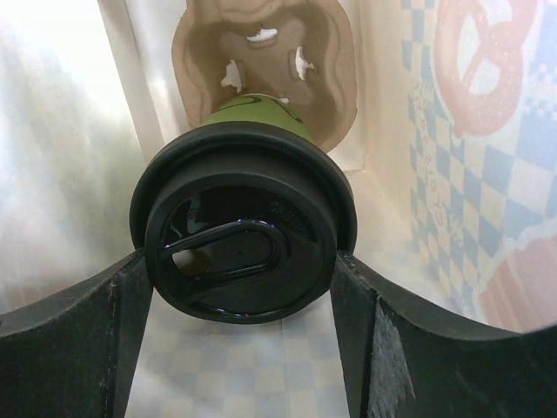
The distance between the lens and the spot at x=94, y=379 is 0.092 metres.
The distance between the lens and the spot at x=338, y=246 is 0.145 metres.
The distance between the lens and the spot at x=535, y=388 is 0.046 metres.
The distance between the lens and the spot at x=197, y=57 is 0.211 metres.
